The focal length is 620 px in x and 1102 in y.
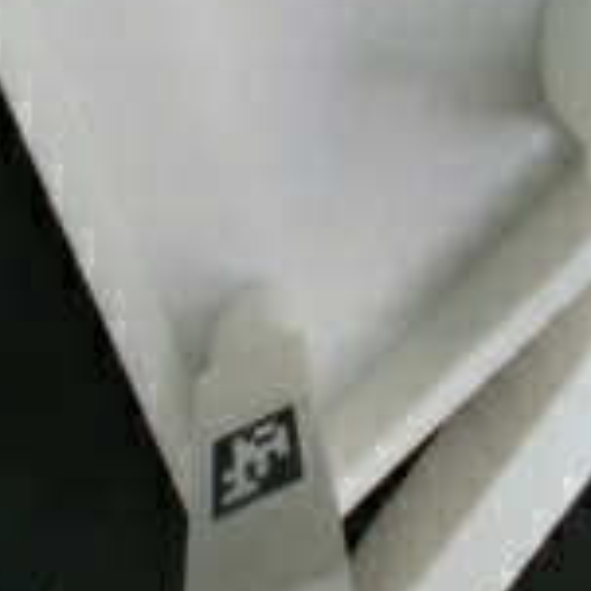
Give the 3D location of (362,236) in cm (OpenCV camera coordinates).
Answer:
(2.0, -1.0, 18.9)

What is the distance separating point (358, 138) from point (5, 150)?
0.333 feet

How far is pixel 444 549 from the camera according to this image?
0.186 m

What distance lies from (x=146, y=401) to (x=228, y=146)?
48 millimetres

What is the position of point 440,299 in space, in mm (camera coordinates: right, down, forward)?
(45, 1, 193)

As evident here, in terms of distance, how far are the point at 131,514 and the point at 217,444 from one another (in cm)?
7.5

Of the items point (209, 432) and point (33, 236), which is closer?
point (209, 432)

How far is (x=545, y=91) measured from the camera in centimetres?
18.5

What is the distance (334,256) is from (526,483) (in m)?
0.068

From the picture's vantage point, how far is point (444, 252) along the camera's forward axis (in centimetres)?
19.3

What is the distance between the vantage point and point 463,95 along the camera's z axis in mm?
184

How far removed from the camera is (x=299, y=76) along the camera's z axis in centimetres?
17.8

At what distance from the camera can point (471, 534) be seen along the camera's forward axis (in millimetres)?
184

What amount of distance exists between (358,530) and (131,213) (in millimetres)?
97

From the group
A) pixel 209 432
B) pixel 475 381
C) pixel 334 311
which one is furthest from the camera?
pixel 334 311

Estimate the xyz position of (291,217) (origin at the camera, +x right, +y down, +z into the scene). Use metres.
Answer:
(-0.001, -0.013, 0.186)

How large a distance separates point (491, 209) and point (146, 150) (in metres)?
0.104

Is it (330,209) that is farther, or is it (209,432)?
(330,209)

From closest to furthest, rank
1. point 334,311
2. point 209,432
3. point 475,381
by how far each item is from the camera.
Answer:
point 209,432 < point 475,381 < point 334,311

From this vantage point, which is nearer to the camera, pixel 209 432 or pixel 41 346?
pixel 209 432

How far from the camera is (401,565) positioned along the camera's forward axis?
0.195m

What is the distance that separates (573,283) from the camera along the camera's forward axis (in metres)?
0.170

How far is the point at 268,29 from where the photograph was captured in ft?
0.573
